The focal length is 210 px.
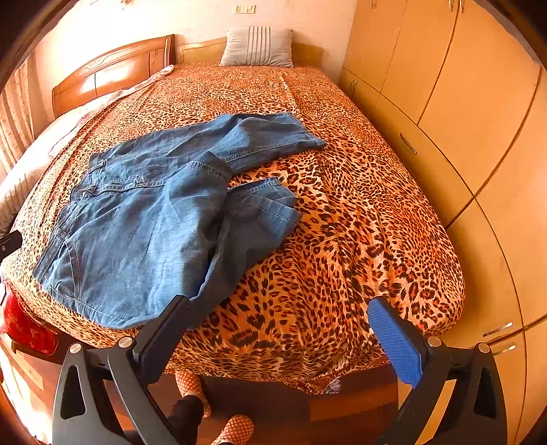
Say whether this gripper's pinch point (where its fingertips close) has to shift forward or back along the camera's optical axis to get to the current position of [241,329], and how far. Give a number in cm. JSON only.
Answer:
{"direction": "forward", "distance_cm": 9.4}

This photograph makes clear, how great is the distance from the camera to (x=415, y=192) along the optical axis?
412 millimetres

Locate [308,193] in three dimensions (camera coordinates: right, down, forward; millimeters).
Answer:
(52, -69, 350)

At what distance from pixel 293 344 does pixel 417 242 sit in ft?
0.90

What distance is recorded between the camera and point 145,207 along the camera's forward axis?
0.947 ft

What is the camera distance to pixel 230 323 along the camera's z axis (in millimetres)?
225

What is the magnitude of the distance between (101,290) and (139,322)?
0.307 feet

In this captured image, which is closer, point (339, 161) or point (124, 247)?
point (124, 247)

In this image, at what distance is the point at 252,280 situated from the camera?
0.847 ft

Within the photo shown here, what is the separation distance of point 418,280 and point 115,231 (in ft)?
1.57

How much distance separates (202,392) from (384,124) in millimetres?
1422

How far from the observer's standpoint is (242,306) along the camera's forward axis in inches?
9.32

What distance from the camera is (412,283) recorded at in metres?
0.27

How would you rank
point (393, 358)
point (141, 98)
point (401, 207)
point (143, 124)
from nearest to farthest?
point (393, 358) → point (401, 207) → point (143, 124) → point (141, 98)

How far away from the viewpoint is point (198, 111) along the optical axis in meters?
0.52

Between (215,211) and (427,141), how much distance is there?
0.80 meters

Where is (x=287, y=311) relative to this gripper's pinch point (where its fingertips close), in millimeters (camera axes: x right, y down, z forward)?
(10, 54, 108)

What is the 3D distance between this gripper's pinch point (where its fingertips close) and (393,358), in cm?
7.8

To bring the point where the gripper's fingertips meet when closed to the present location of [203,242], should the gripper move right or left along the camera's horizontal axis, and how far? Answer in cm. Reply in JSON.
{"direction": "left", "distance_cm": 8.0}

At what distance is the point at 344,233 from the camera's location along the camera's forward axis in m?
0.31

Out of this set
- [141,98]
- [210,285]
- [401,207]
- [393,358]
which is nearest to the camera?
[393,358]

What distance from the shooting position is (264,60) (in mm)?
1005

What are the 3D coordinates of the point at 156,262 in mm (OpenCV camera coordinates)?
(-155, 35, 237)

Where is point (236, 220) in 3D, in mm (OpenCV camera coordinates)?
(-54, -19, 274)

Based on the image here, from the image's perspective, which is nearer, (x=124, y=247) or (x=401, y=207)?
(x=124, y=247)

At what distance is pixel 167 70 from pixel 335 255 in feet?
4.83

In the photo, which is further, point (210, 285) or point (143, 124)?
point (143, 124)
